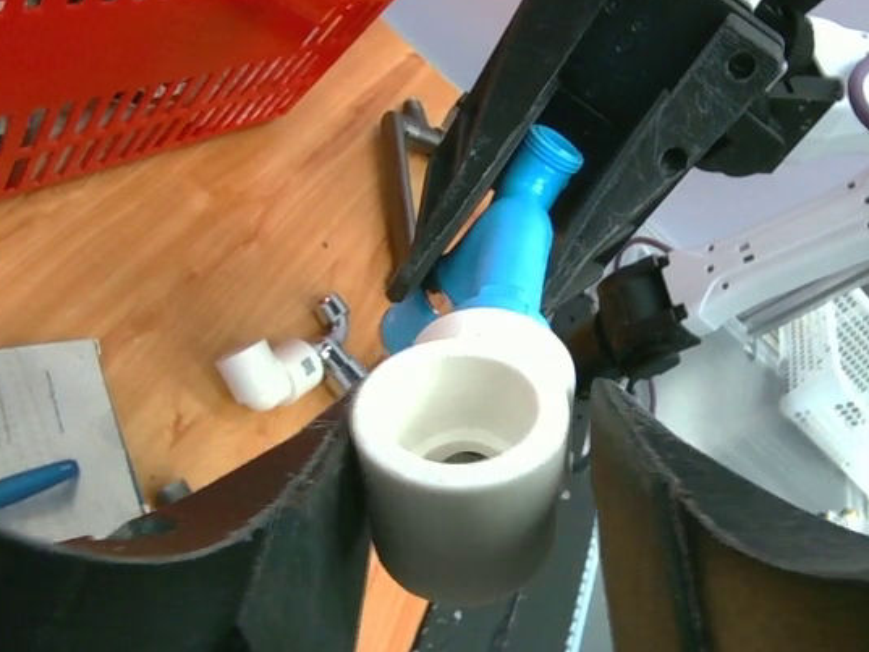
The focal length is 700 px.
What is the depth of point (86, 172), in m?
0.453
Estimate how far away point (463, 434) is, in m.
0.131
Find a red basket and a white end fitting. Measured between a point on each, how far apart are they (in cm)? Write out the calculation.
Red basket: pixel (25, 52), depth ≈ 30.6 cm
White end fitting: pixel (272, 374), depth ≈ 44.2 cm
Difference across the image ≈ 16.9 cm
Depth difference = 44.2 - 30.6 = 13.6 cm
Straight-line distance = √(difference across the image² + depth difference²) = √(16.9² + 13.6²) = 21.7 cm
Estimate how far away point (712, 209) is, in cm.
86.6
